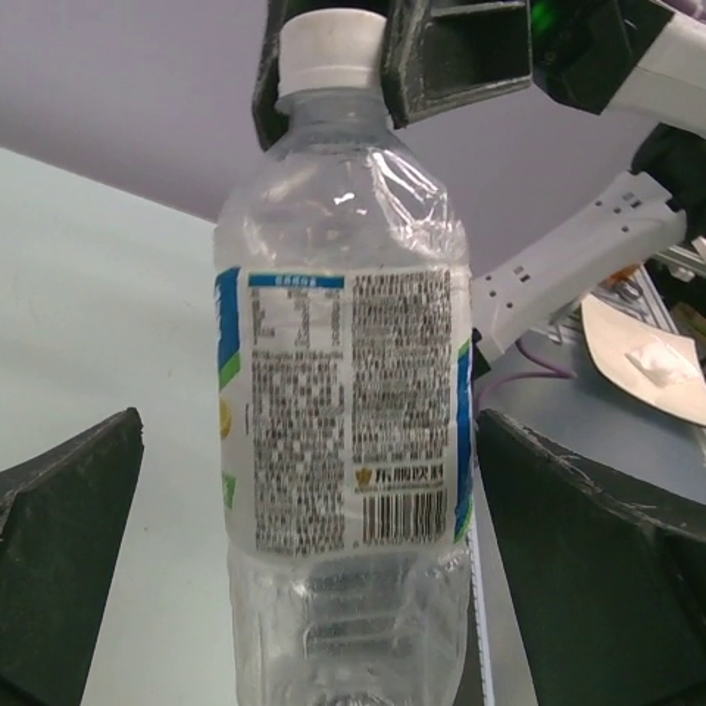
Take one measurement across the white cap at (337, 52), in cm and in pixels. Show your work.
Real span ~ 2.6 cm
Opposite edges: (280, 52), (380, 52)
Apparent span = 380 - 280 = 100 px
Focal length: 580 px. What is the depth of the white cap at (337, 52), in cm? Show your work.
Depth = focal length * real span / apparent span = 580 * 2.6 / 100 = 15.1 cm
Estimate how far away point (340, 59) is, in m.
0.14
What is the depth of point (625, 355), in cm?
86.3
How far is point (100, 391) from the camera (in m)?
0.52
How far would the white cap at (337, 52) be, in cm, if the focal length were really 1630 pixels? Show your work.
Depth = focal length * real span / apparent span = 1630 * 2.6 / 100 = 42.4 cm
